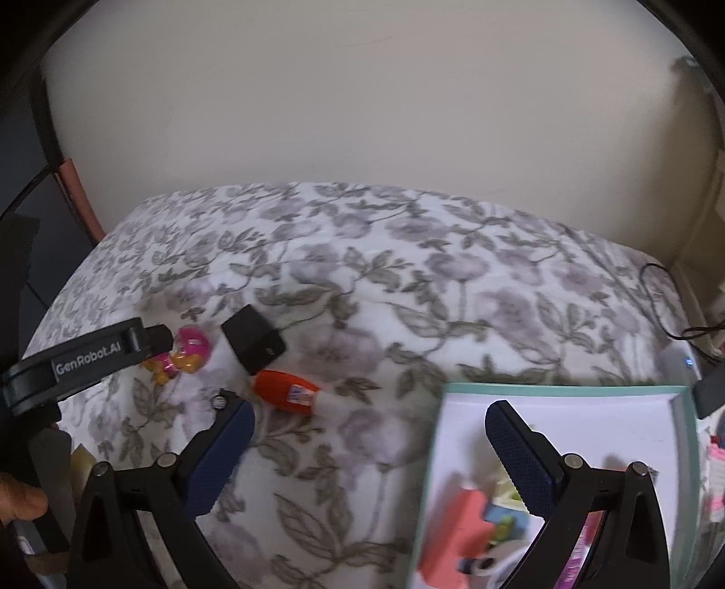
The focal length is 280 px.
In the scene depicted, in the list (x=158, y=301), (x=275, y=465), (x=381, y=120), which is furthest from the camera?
(x=381, y=120)

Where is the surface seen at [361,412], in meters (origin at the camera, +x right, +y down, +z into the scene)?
(-0.005, 0.070, 0.203)

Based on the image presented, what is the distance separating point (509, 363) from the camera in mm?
213

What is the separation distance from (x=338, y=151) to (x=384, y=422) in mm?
413

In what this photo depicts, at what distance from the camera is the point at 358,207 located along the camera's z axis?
0.373 metres

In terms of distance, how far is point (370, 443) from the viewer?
187 millimetres

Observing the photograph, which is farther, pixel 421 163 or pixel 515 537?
pixel 421 163

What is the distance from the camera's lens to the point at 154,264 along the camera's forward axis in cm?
35.5

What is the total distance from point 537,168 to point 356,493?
0.461 m

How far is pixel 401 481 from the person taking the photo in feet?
0.554

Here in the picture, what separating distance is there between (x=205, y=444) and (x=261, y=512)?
137 millimetres

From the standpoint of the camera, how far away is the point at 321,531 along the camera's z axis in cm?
14.9

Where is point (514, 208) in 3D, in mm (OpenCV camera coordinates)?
(234, -177, 377)

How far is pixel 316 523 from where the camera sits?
0.503ft

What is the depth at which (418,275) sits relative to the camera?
0.278m

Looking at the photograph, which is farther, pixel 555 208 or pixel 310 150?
pixel 310 150

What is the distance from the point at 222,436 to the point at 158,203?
29.98 inches

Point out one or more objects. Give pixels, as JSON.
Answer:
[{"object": "teal-rimmed tray", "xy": [680, 422]}]
